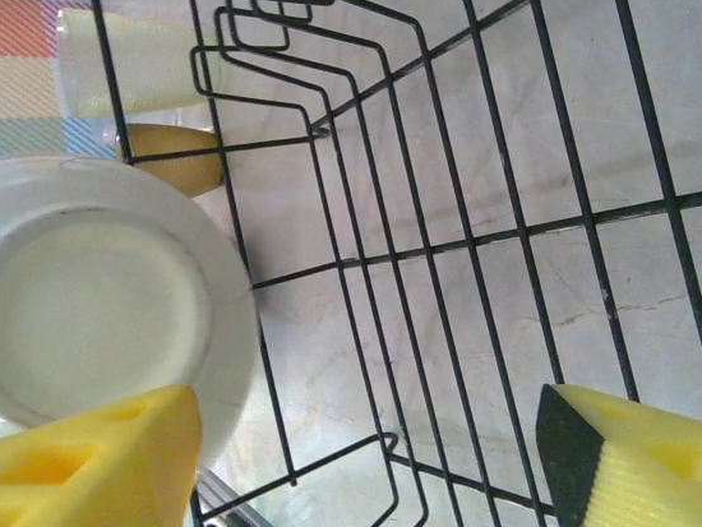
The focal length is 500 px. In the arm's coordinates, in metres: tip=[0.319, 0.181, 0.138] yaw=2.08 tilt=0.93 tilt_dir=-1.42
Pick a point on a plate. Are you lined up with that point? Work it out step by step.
Plate: at (104, 291)
Spot straight below the gripper: (661, 281)
Gap right in the image ≈ -0.053 m
Gap up in the image ≈ 0.017 m
Image right, in the arm's axes = (cos(yaw), sin(yaw)) = (cos(2.08), sin(2.08)) = (-0.487, 0.873)
Image up, in the arm's axes = (-sin(yaw), cos(yaw)) = (-0.873, -0.487)
Move = gap right · image right + gap up · image up = -0.053 · (-0.487, 0.873) + 0.017 · (-0.873, -0.487) = (0.011, -0.055) m
Goal = tip + move = (0.319, 0.181) + (0.011, -0.055) = (0.330, 0.126) m
Length of the move = √(0.011² + (-0.055)²) = 0.056 m
Lined up (within 0.02 m)? 0.056 ≥ 0.02, so no
